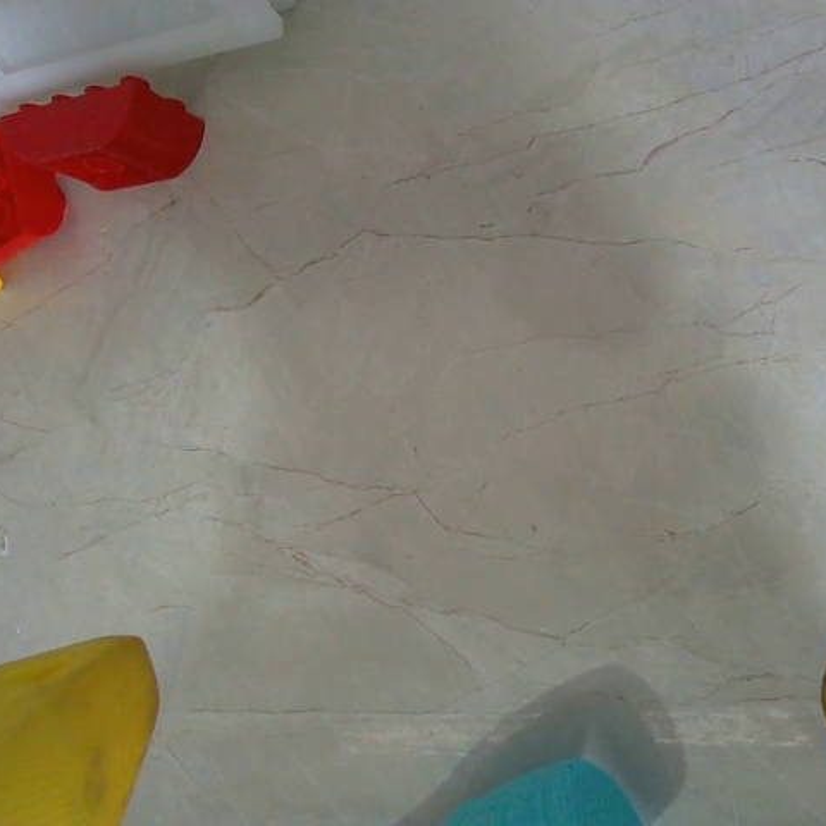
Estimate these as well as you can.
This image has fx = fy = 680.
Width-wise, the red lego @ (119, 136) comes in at 3.7 centimeters.
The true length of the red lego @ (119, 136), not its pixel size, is 6.0 centimeters.
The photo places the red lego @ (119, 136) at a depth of 21.9 centimeters.
